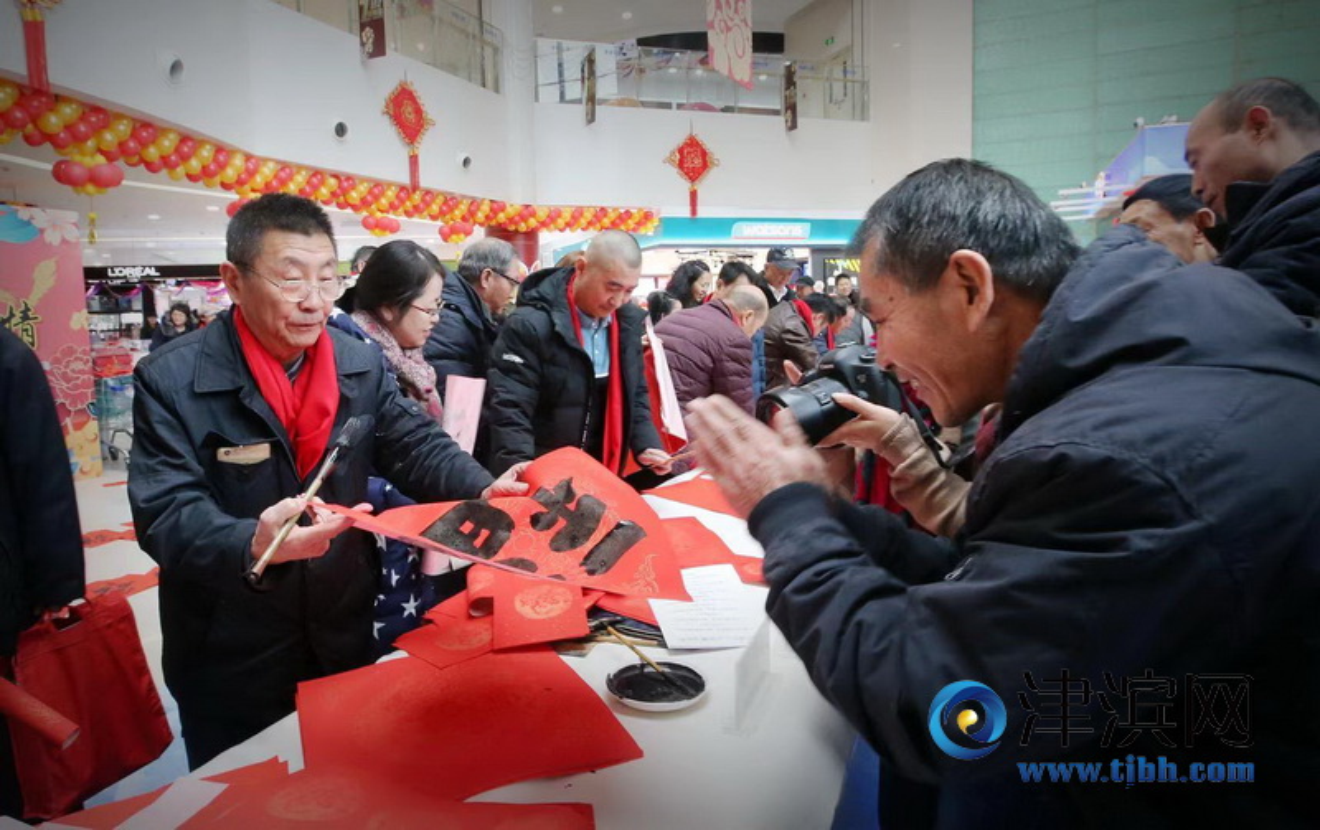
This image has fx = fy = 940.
I need the length of the eyeglasses located at column 306, row 287.
approximately 12.3 centimetres

Is the camera lens nearer to the camera than the red couplet paper located at column 550, row 530, or the other way round?
the camera lens

Can you tell how far the eyeglasses located at column 306, row 287 is from the camera?
approximately 120.6 centimetres

